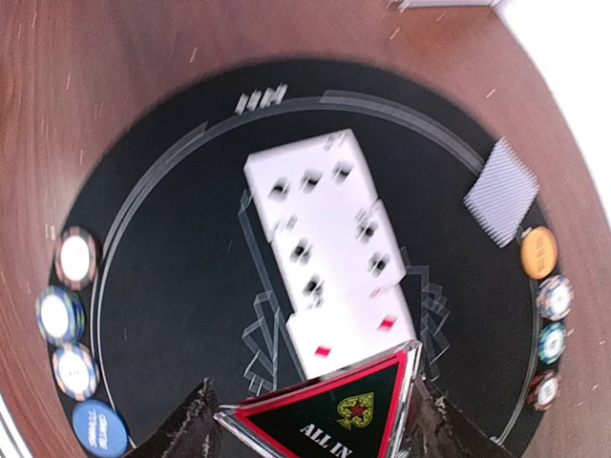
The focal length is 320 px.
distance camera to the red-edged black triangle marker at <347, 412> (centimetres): 9
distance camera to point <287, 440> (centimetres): 8
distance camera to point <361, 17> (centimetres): 29
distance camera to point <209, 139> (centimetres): 24
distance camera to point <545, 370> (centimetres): 25
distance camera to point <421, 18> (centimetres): 30
